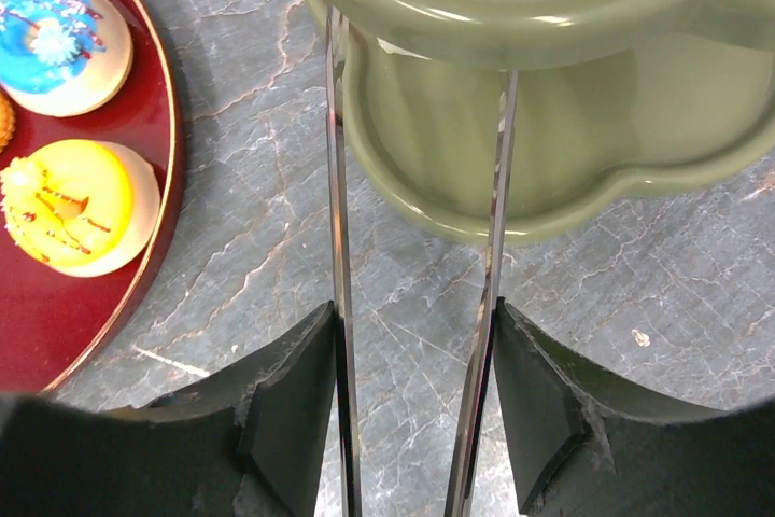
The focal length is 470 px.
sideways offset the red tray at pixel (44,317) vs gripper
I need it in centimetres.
Measured left/right from the fingertips, the red tray sits 19.6 centimeters to the left.
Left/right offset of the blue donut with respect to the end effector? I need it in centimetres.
The lateral move that lines the hand up with the blue donut is 20.0 centimeters to the left.
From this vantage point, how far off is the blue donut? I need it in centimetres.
Along the camera's viewing axis, the blue donut is 22.8 centimeters out.
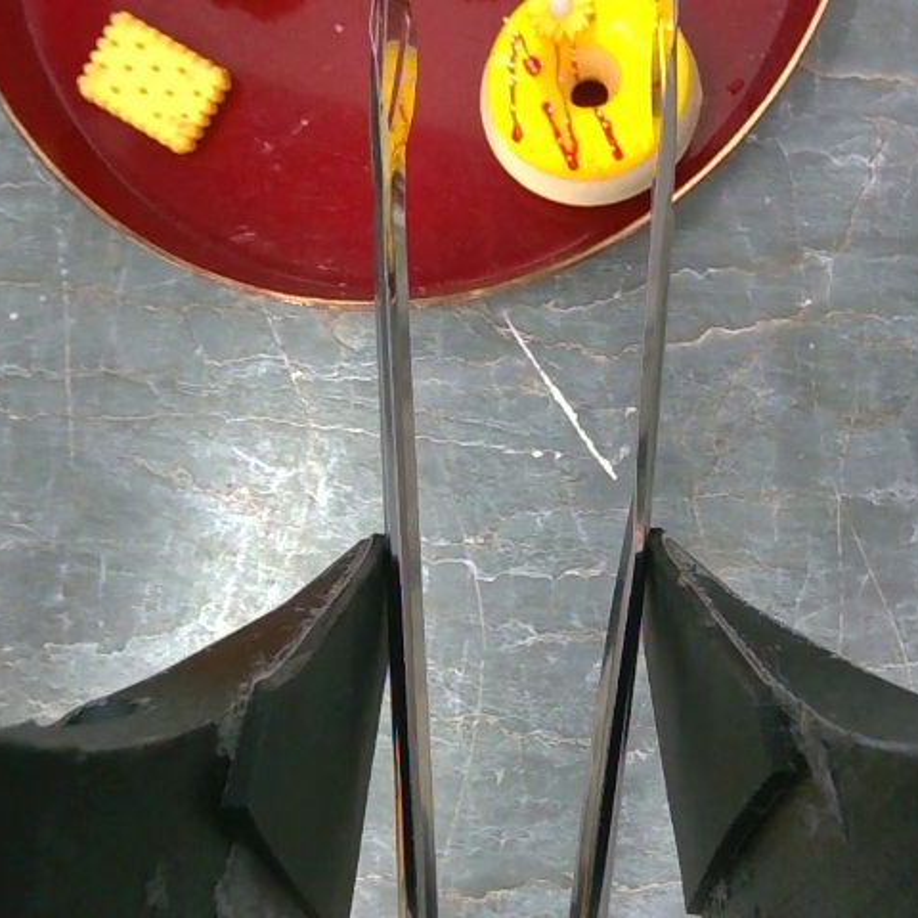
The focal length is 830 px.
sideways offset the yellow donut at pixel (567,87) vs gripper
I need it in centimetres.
Measured left/right from the fingertips, the yellow donut at pixel (567,87) sits 1.4 centimeters to the right.
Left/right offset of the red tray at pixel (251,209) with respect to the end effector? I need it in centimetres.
The lateral move that lines the hand up with the red tray is 9.4 centimeters to the left.
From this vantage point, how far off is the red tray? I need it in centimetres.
Along the camera's viewing axis, the red tray is 28.6 centimeters out.
